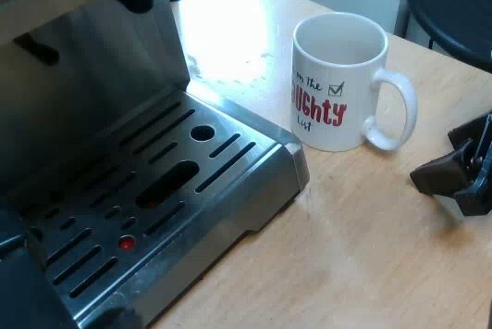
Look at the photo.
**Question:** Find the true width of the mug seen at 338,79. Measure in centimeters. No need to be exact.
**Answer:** Close to 10 cm.

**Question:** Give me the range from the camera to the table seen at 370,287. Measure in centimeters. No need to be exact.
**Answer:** About 42 cm from the camera.

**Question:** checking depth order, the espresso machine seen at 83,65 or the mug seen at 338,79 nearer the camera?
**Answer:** That would be the espresso machine.

